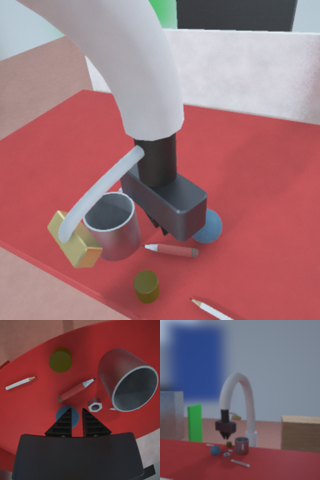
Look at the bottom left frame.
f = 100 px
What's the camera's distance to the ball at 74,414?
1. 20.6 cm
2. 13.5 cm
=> 1
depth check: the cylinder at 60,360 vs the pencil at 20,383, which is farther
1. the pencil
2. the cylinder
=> 1
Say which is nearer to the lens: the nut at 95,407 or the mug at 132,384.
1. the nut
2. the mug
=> 2
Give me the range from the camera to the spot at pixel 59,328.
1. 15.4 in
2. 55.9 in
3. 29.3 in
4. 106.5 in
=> 3
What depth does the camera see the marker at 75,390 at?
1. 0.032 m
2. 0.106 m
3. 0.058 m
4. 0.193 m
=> 4
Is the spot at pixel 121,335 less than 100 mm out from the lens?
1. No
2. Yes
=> 1
